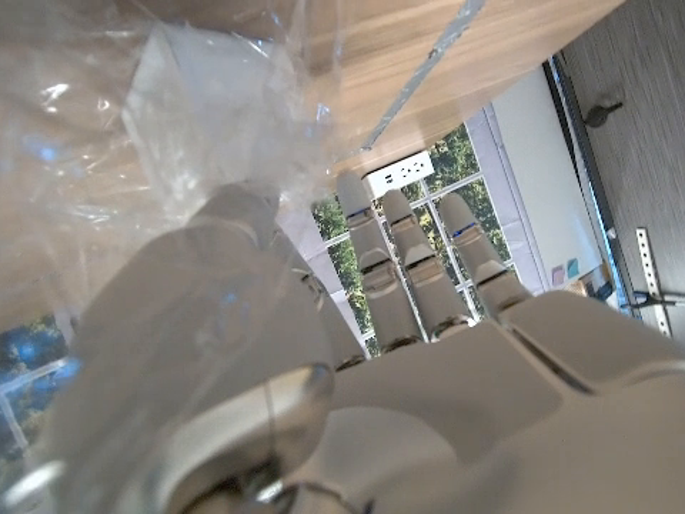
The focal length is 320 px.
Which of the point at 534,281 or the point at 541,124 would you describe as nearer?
the point at 534,281

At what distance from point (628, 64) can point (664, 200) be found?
52.8cm

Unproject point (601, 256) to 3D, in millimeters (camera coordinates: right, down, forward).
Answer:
(1330, -3, 1557)

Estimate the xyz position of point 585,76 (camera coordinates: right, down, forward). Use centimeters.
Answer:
(107.9, -73.3, 136.7)

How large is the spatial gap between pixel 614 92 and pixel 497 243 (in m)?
1.144

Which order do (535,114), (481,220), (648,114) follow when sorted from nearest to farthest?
(481,220) < (648,114) < (535,114)

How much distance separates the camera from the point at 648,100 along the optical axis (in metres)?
1.191

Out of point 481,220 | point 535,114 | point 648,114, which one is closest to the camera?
point 481,220

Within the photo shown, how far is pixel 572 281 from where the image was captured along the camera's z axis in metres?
1.544

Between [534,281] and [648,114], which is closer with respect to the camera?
[534,281]

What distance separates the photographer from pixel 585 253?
1554 millimetres

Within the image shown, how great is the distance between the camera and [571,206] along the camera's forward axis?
1.557 m

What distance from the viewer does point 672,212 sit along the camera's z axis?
125.0 cm

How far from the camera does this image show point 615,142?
1.353 meters

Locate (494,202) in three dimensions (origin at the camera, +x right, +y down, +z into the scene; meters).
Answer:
(0.352, -0.116, 0.717)

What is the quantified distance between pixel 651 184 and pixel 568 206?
12.54 inches

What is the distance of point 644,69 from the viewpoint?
3.821 ft

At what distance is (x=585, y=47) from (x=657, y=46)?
0.270m

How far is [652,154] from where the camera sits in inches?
48.92

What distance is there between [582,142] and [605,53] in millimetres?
344

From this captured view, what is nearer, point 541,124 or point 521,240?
point 521,240

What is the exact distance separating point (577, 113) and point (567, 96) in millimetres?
88

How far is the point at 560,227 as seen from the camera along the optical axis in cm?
155.1
